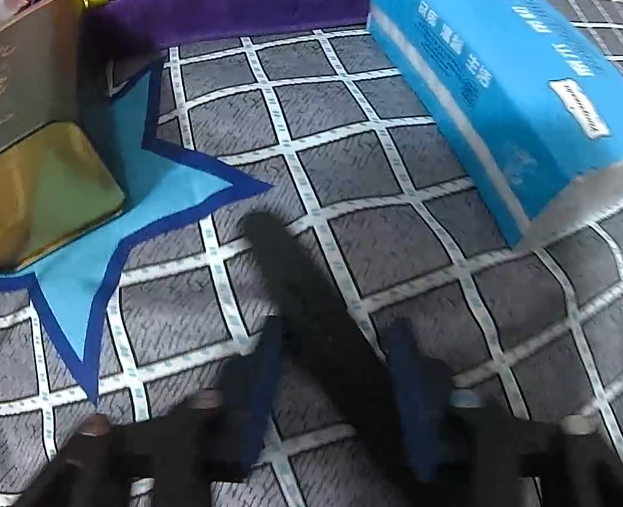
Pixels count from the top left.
### From this vantage point, how far off is the surface at (x=515, y=131)?
A) 33 cm B) 11 cm C) 19 cm D) 57 cm
B)

### how far away is the surface at (x=392, y=488) from the camera in this shot
A) 4 cm B) 18 cm C) 6 cm D) 10 cm
D)

### how far away is the surface at (x=80, y=394) from the camera in this shot
A) 11 cm B) 17 cm
A)

### From the surface at (x=392, y=488), how far is the surface at (x=80, y=394)?
A) 8 cm B) 11 cm C) 5 cm D) 4 cm
B)

### Camera distance of the surface at (x=527, y=229)?
A) 6 cm B) 12 cm C) 24 cm
B)

### Depth to the surface at (x=346, y=155), please.
A) 16 cm B) 8 cm
A)

### What is the distance between the camera and the surface at (x=165, y=321)?
A) 21 cm B) 13 cm
B)

